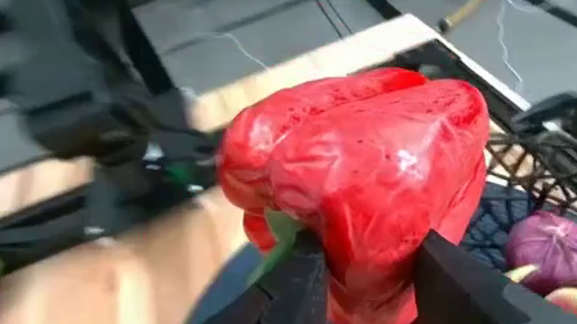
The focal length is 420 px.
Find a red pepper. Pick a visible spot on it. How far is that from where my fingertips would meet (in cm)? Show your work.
Where the fingertips would meet: at (374, 245), depth ≈ 10.9 cm
Red pepper: at (370, 169), depth ≈ 9.3 cm
Ahead = object depth − fingertip depth = 9.3 − 10.9 = -1.6 cm
Right of the fingertips ≈ -0.3 cm
Down from the fingertips ≈ -2.0 cm
Straight-line distance = √(ahead² + right² + down²) = √((-1.6)² + (-0.3)² + (-2.0)²) = 2.6 cm
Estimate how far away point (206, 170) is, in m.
0.440
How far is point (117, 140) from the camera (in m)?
0.376
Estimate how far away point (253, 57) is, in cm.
228.8
